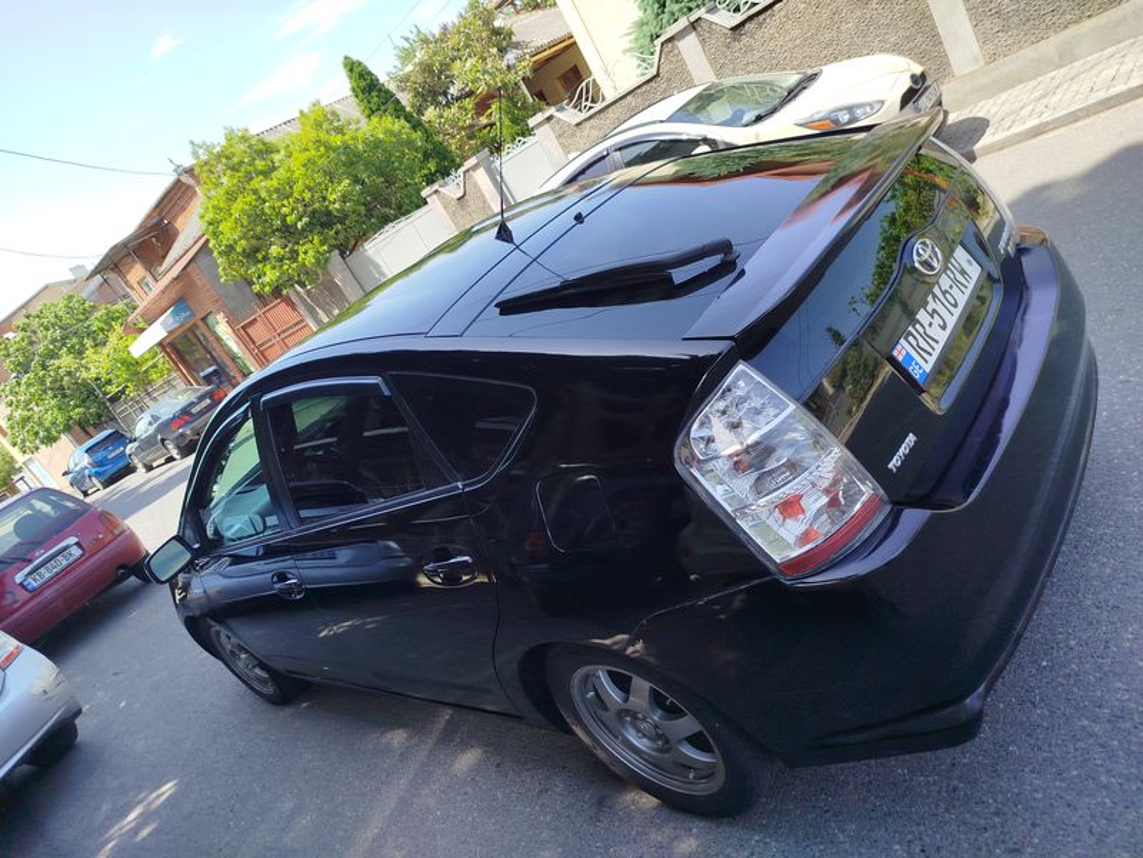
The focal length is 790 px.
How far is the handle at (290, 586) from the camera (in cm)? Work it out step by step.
Endpoints: (273, 587), (305, 587)
Actual span ≈ 10.8 cm
Span in the image = 305 − 273 = 32 px
Distance = focal length × actual span / span in the image = 790 × 10.8 / 32 = 266.6 cm
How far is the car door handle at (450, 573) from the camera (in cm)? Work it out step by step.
Endpoints: (426, 578), (477, 565)
Actual span ≈ 12.3 cm
Span in the image = √((477 − 426)² + (578 − 565)²) = 53 px
Distance = focal length × actual span / span in the image = 790 × 12.3 / 53 = 183.3 cm
